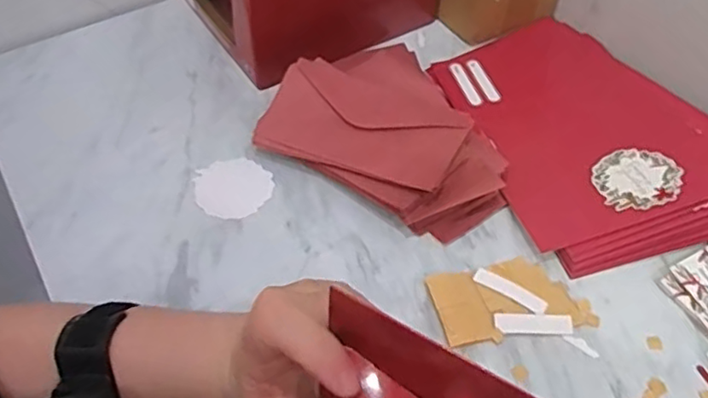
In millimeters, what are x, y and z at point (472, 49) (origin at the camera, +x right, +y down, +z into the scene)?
(132, -166, 686)

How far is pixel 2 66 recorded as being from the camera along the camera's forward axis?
0.65m

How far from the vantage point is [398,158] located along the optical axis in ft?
1.75

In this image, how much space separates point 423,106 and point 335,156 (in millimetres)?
95

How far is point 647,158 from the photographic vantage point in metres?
0.55

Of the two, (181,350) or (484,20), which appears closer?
(181,350)

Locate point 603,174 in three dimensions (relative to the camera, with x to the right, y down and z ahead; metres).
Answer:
(0.218, -0.022, 0.544)

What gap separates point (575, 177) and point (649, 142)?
3.22 inches

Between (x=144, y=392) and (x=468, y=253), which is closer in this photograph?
(x=144, y=392)

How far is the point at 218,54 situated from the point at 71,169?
20.2 centimetres

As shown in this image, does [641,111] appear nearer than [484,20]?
Yes

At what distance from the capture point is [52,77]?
644mm

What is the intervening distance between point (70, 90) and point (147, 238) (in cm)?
21.9

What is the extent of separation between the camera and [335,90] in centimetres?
57.5

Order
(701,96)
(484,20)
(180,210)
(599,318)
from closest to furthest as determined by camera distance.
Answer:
(599,318)
(180,210)
(701,96)
(484,20)

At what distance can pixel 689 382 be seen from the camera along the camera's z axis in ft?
1.49

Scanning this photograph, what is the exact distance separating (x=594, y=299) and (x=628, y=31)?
0.31 meters

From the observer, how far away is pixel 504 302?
48.8 centimetres

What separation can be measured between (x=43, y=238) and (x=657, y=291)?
501mm

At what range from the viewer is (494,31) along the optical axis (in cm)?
68.9

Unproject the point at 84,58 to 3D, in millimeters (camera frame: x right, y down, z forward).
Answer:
(-289, -151, 661)

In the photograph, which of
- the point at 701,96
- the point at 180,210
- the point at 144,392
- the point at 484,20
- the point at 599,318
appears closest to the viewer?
the point at 144,392

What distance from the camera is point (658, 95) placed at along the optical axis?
24.46 inches
